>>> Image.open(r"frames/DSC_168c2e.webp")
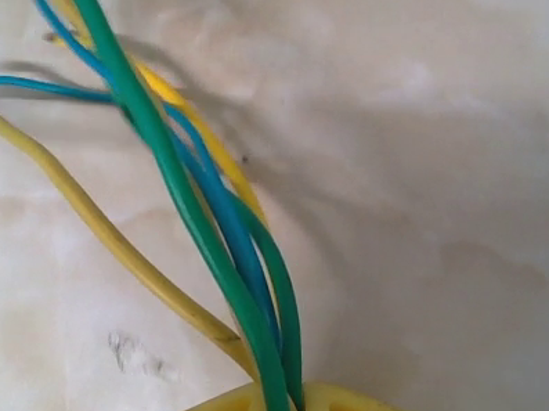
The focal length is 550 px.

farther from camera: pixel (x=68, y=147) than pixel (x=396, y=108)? yes
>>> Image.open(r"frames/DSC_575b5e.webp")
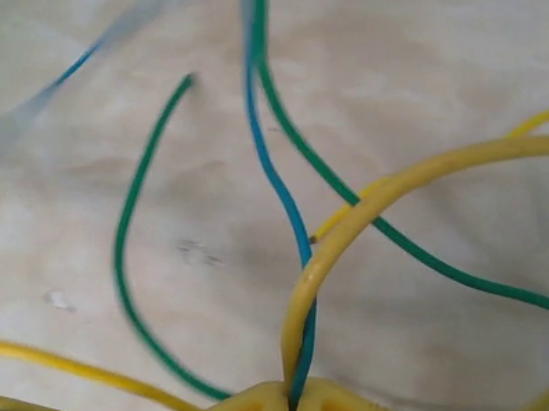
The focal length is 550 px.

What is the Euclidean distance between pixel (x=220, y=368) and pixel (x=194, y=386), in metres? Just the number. 0.010
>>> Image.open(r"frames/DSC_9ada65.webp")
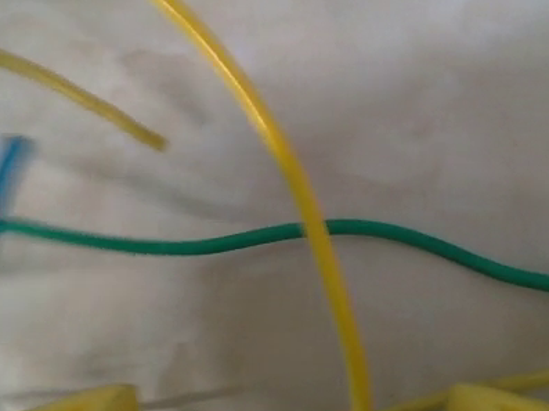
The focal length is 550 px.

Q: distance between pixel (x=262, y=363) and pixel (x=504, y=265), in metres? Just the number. 0.052
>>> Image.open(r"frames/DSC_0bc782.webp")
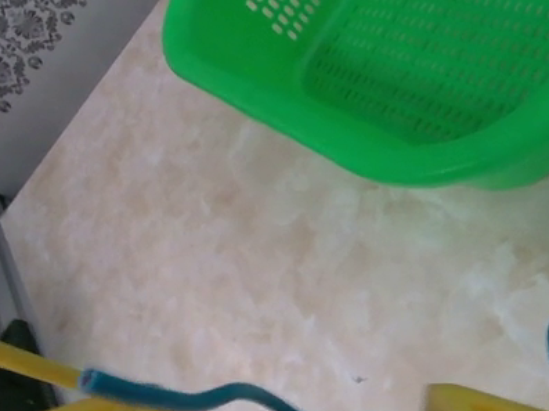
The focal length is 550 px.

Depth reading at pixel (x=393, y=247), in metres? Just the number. 0.291
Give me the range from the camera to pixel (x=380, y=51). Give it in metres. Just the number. 0.345
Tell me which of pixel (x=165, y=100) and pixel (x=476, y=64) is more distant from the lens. pixel (x=165, y=100)
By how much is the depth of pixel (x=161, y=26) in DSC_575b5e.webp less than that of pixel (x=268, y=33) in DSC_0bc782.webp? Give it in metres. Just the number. 0.177
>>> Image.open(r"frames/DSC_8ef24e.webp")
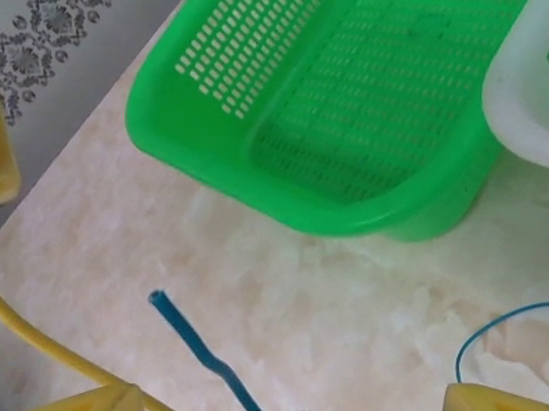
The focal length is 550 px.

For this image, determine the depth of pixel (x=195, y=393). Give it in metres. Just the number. 0.356
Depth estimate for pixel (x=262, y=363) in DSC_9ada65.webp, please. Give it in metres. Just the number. 0.113
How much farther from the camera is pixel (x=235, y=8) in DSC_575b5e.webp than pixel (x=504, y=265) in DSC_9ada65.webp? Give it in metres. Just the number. 0.084
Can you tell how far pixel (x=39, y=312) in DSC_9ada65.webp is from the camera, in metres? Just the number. 0.126
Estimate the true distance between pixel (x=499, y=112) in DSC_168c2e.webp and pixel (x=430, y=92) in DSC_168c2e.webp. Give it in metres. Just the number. 0.012
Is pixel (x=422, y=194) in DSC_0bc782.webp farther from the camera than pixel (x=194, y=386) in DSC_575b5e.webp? yes
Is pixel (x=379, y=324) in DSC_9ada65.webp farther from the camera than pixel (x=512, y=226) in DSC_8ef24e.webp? no
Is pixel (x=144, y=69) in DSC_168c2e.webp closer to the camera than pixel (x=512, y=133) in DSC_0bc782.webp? yes
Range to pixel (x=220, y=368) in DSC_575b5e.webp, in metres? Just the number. 0.164
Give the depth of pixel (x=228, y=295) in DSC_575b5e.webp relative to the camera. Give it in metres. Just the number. 0.167
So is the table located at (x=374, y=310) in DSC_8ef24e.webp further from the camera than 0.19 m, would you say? yes
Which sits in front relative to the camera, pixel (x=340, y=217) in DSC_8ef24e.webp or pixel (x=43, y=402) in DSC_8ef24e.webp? pixel (x=340, y=217) in DSC_8ef24e.webp
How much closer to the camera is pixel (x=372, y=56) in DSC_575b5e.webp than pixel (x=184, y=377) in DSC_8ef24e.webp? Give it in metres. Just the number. 0.200
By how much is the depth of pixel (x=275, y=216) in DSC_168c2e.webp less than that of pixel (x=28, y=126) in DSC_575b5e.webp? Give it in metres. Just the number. 0.096
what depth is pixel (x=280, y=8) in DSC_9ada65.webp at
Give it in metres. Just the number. 0.111
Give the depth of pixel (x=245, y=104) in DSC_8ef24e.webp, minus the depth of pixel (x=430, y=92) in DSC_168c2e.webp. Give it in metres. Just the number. 0.341
